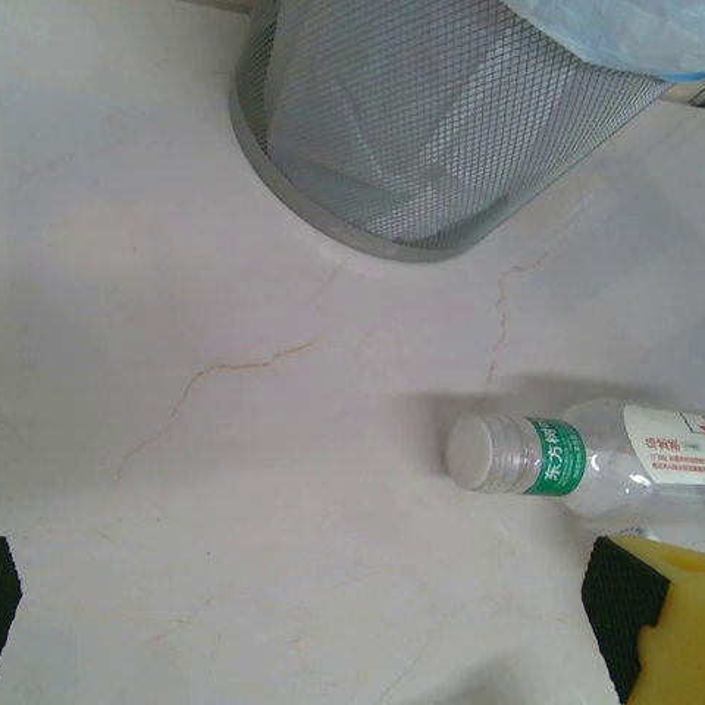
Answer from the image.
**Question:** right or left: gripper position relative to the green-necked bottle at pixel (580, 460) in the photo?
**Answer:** Left.

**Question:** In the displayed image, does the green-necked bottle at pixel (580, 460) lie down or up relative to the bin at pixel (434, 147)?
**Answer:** Down.

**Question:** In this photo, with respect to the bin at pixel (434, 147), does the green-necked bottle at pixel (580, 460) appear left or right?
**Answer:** Right.

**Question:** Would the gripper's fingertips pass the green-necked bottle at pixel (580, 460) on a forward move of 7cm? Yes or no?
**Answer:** No.

